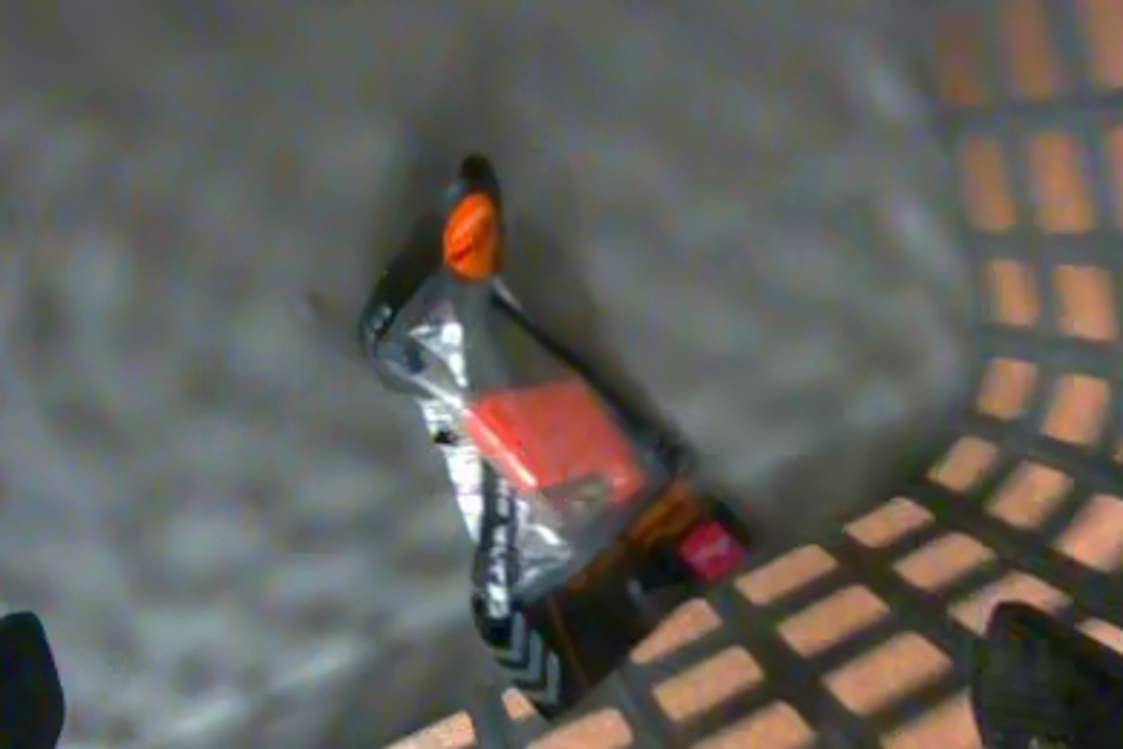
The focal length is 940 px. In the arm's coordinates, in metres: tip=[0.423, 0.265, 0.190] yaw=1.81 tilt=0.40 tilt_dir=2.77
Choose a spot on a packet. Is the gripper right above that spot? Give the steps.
Packet: pixel (537, 459)
Going straight down, the gripper lands at: (383, 383)
Offset right in the picture ≈ 0.038 m
Offset up in the picture ≈ -0.018 m
Picture right, in the arm's axes = (cos(yaw), sin(yaw)) = (cos(1.81), sin(1.81)) = (-0.237, 0.972)
Picture up, in the arm's axes = (-sin(yaw), cos(yaw)) = (-0.972, -0.237)
Move = offset right × picture right + offset up × picture up = 0.038 × (-0.237, 0.972) + (-0.018) × (-0.972, -0.237) = (0.008, 0.041) m
New position = tip + move = (0.423, 0.265) + (0.008, 0.041) = (0.431, 0.306) m
Length of the move = √(0.008² + 0.041²) = 0.042 m
Lined up (within 0.02 m)? 0.042 ≥ 0.02, so no
